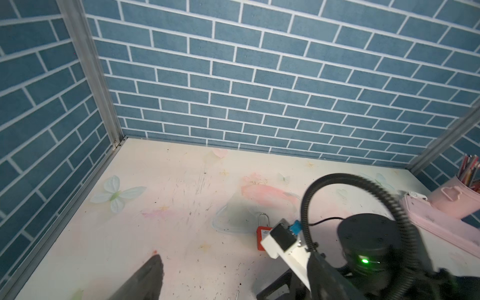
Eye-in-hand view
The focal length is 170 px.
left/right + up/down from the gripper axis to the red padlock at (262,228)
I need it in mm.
right by 72 millimeters; down by 215 millimeters
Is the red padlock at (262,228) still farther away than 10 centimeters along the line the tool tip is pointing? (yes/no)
yes
